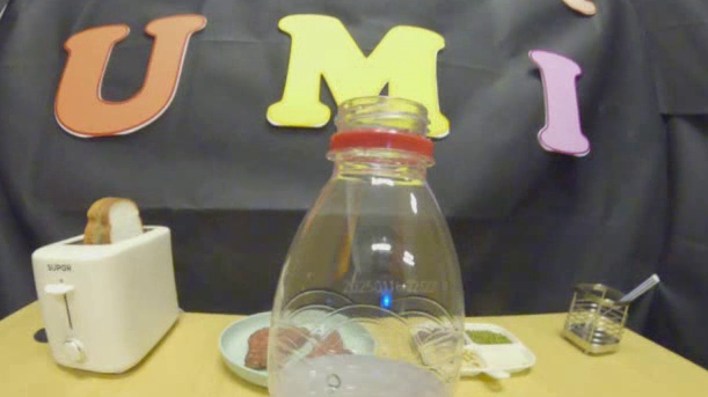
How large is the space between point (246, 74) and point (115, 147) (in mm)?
283

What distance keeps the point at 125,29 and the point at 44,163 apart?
1.158ft

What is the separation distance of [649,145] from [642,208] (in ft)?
0.76

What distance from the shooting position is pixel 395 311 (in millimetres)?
94

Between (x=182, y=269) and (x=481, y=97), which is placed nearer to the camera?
(x=182, y=269)

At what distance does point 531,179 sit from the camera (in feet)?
2.56

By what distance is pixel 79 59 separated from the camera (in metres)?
0.59

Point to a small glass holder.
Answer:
(596, 317)

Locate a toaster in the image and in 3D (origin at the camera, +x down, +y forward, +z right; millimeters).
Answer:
(106, 300), at (109, 329, -266)

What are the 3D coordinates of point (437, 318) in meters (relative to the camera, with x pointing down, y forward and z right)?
(0.037, 0.097, 0.023)

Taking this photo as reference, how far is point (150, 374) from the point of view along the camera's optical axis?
1.130 ft

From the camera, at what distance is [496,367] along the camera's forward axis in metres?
0.41

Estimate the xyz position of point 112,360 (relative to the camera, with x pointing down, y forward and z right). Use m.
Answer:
(0.191, 0.326, -0.275)

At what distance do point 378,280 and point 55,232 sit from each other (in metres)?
0.73

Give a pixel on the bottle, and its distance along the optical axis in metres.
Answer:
[364, 355], 0.091 metres

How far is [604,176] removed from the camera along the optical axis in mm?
839

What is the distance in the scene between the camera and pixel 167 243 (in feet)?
1.65

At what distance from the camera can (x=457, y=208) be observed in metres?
0.73

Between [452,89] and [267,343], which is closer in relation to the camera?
[267,343]

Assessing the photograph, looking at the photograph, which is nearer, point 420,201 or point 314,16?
point 420,201
